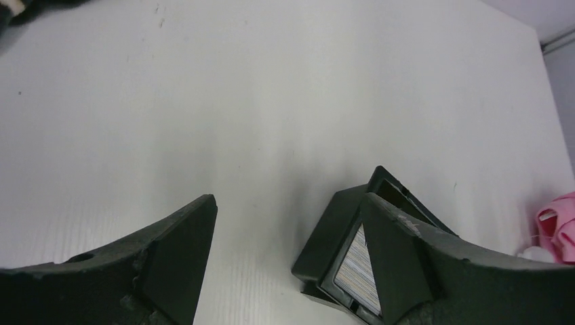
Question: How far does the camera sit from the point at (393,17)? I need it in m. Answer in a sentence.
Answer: The point at (393,17) has a depth from the camera of 0.447 metres.

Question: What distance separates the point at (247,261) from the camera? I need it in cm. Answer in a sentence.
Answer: From the viewpoint of this photo, the point at (247,261) is 26.8 centimetres away.

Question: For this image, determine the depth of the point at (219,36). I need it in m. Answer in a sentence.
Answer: In this image, the depth of the point at (219,36) is roughly 0.310 metres.

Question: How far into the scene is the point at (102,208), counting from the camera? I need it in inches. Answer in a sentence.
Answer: The depth of the point at (102,208) is 9.0 inches.

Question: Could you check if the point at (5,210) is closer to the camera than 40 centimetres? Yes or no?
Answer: Yes.

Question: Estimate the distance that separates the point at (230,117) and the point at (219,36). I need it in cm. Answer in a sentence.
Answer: Measured in 3D, the distance from the point at (230,117) to the point at (219,36) is 9.1 centimetres.

